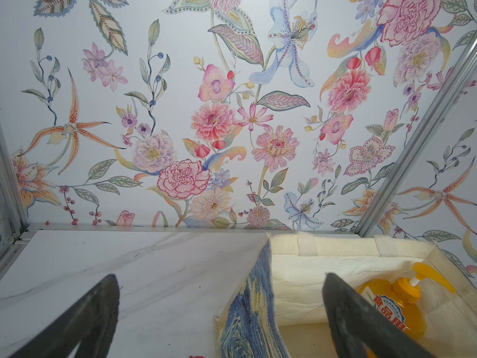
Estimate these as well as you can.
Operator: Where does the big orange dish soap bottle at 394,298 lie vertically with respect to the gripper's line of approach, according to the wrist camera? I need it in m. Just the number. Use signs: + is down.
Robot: 0.262
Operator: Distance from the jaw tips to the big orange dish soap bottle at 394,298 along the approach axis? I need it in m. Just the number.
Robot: 0.163
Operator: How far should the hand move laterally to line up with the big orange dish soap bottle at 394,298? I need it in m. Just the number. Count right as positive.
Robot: 0.299
